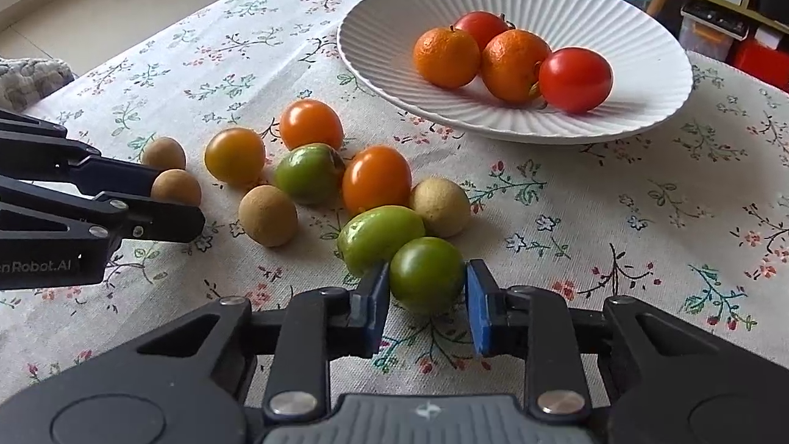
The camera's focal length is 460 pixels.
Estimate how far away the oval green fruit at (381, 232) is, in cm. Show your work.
True size ≈ 3.2 cm
Opposite edges: (341, 256), (415, 213)
Apparent size = √((415 - 341)² + (256 - 213)²) = 86 px
Depth = focal length · true size / apparent size = 460 · 3.2 / 86 = 17.1 cm
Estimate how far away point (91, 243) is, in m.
0.109
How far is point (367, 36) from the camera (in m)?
0.259
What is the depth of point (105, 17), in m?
1.268
